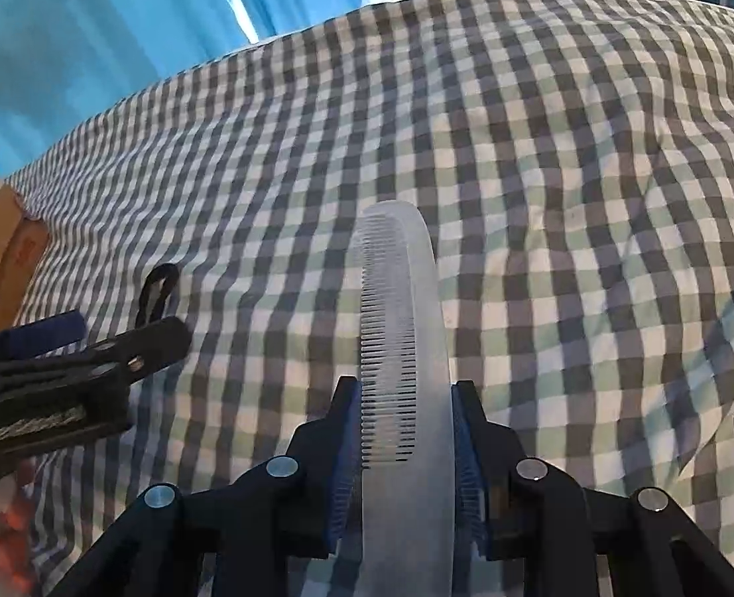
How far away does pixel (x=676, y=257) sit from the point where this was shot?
11.9 cm.

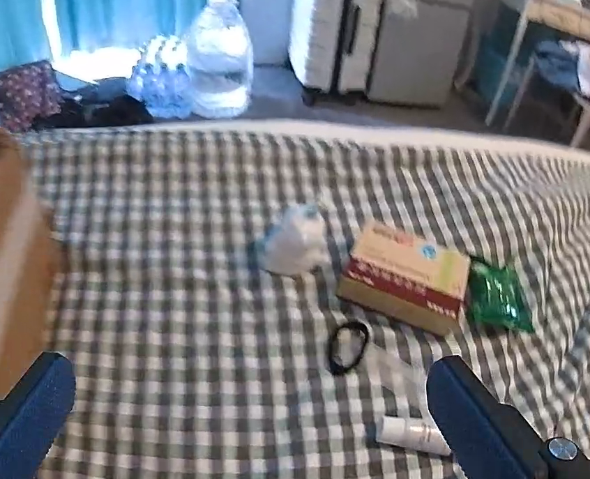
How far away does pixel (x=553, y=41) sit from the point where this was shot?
145.6 cm.

